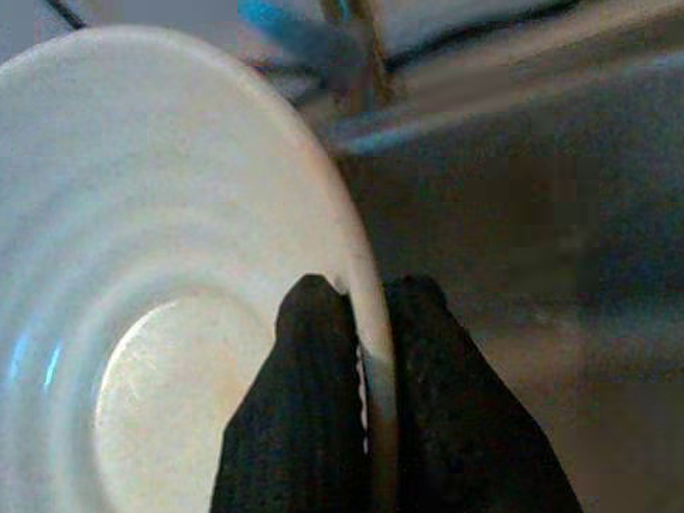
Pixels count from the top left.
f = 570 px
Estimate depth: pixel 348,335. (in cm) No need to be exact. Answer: 8
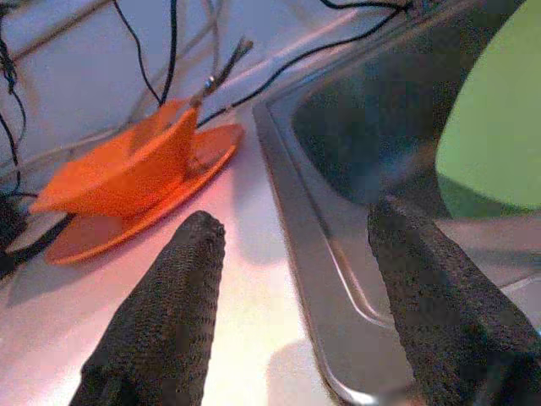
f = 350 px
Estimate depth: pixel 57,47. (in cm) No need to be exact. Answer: 44
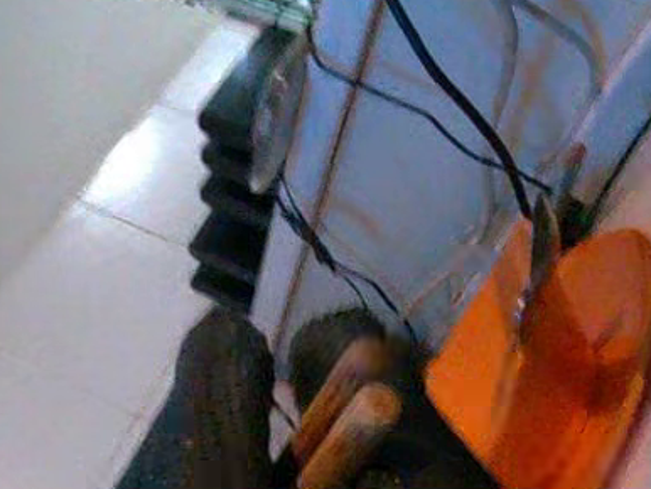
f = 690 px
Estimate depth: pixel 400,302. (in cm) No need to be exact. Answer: 70
